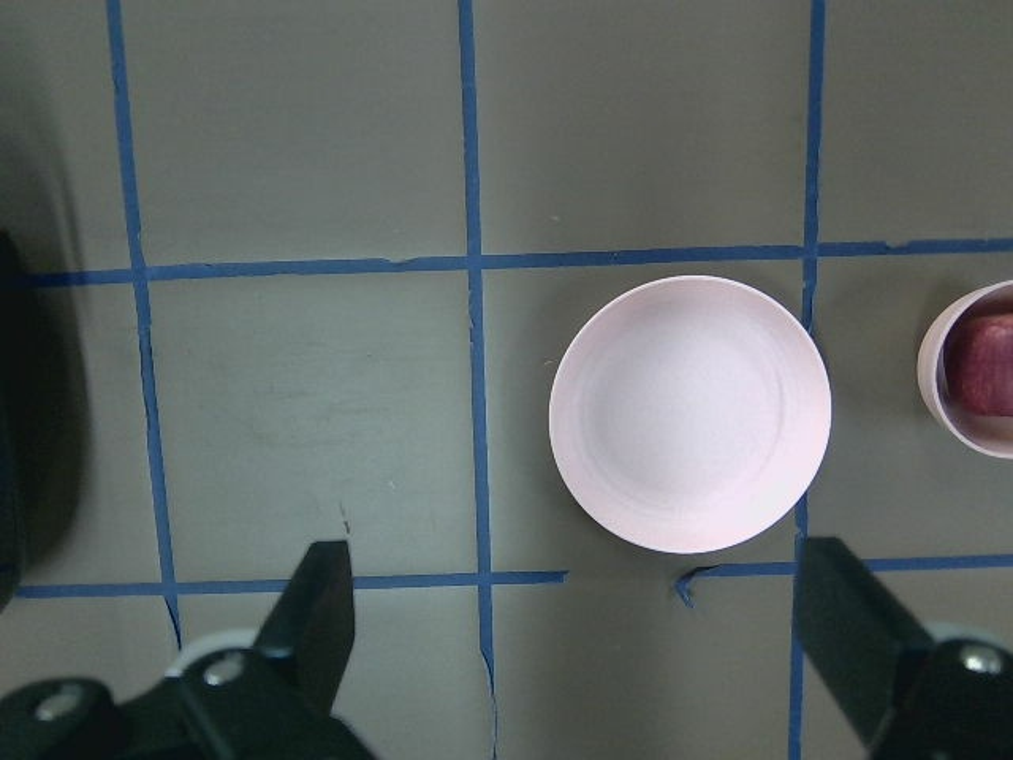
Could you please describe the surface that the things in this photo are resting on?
A greyish-tan surface with a blue tape grid

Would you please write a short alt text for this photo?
A robot gripper hovers over a taped surface holding an empty pale pink plate and a cup with a dark red object in it.

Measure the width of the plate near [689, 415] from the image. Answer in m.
0.195 m

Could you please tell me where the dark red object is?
The dark red object is inside the pale pink cup, to the right of the plate.

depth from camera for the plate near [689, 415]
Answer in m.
0.533 m

